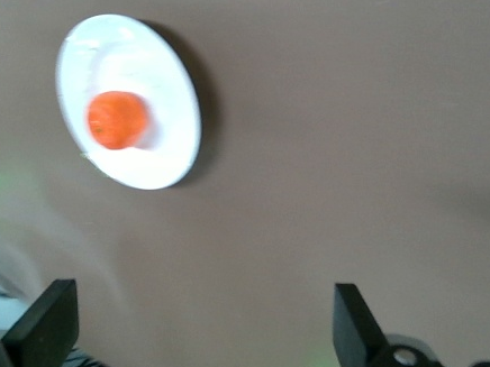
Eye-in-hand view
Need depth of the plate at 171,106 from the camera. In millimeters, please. That's 533mm.
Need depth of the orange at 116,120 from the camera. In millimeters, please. That's 524mm.
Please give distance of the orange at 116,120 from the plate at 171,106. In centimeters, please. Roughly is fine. Straight line: 7cm.
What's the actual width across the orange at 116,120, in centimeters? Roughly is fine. Approximately 8cm.
